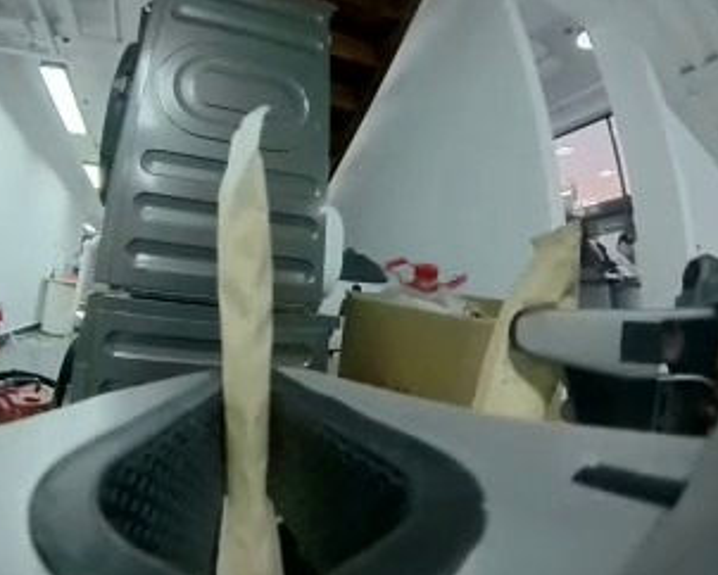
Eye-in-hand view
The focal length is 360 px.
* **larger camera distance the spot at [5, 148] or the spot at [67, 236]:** The spot at [67, 236].
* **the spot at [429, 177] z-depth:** 1.69 meters.
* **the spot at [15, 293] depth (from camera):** 2.63 meters.
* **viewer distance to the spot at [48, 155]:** 2.74 meters.
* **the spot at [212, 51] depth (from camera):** 0.63 meters.
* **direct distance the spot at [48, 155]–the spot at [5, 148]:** 1.01 meters.
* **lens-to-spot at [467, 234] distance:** 1.50 meters.
